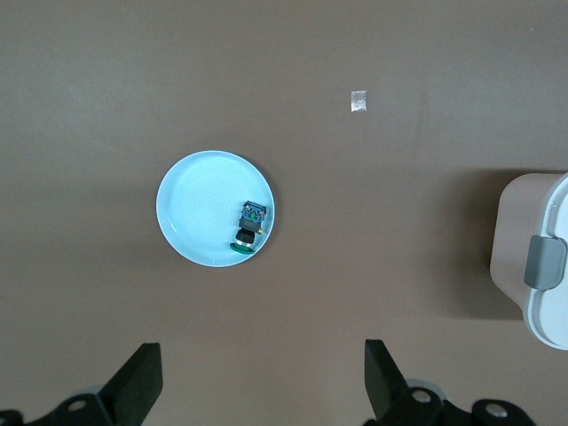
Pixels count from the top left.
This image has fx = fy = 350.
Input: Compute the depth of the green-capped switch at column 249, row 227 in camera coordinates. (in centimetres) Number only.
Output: 52.7
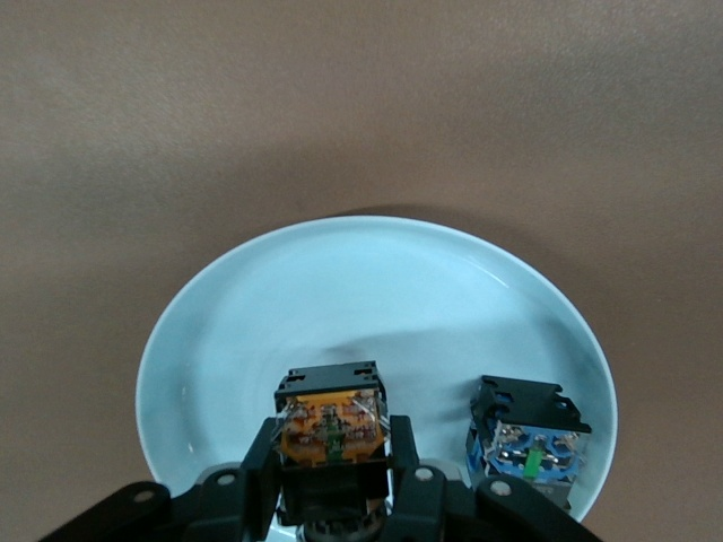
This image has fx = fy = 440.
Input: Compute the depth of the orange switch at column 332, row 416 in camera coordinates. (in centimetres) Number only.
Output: 13.5
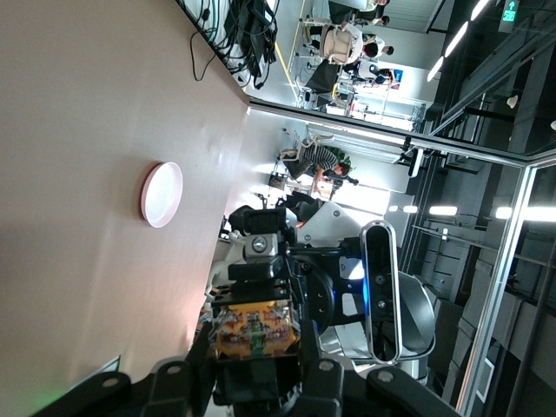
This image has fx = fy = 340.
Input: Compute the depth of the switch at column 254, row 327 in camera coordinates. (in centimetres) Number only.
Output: 14.6
